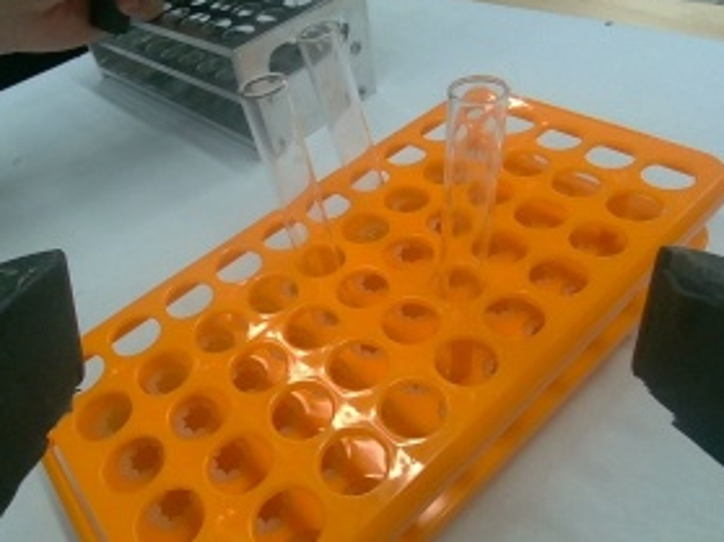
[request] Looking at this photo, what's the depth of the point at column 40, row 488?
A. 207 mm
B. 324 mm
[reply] A.
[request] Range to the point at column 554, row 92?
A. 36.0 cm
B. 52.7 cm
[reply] A.
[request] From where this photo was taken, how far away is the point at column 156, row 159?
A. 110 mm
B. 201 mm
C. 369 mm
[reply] C.
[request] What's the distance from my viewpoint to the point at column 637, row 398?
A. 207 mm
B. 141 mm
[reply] A.
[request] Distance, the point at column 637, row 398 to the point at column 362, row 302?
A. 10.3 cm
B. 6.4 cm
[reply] A.
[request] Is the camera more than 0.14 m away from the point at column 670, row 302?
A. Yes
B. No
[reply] B.
